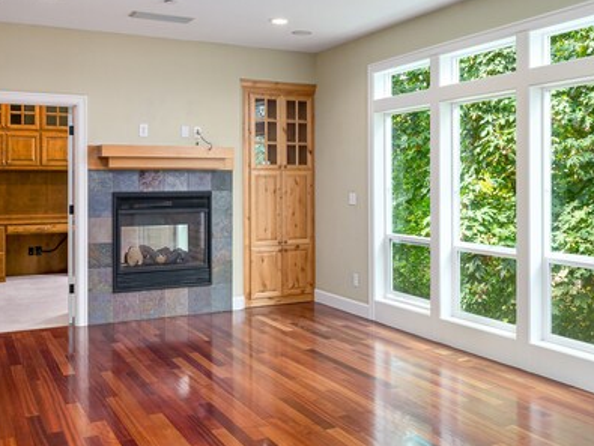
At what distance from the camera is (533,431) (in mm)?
3535

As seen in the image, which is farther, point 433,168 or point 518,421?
point 433,168

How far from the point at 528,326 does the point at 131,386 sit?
2.64 metres

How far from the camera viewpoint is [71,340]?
232 inches

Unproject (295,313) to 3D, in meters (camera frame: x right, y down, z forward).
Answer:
(-0.01, 0.89, 6.85)

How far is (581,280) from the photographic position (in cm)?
431

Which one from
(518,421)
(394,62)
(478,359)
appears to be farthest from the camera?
(394,62)

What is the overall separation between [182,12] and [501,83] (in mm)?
2658

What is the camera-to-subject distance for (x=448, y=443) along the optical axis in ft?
11.2

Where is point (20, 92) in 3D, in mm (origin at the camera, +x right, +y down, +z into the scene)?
(-2415, -1151, 6114)

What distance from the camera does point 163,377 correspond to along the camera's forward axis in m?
4.69

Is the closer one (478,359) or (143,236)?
(478,359)

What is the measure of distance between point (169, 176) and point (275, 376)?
110 inches

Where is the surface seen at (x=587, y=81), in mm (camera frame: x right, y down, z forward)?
(1822, -885, 4144)

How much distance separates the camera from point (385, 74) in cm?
626

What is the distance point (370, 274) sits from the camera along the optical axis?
6.45 m

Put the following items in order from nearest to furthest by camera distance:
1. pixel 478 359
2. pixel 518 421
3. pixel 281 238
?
pixel 518 421 < pixel 478 359 < pixel 281 238

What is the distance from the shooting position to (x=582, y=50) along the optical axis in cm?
418

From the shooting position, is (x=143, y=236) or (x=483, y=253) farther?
(x=143, y=236)

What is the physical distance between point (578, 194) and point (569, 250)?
380mm

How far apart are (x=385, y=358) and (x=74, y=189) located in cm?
328

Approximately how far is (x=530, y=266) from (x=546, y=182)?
1.92 feet

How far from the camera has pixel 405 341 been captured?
558 cm
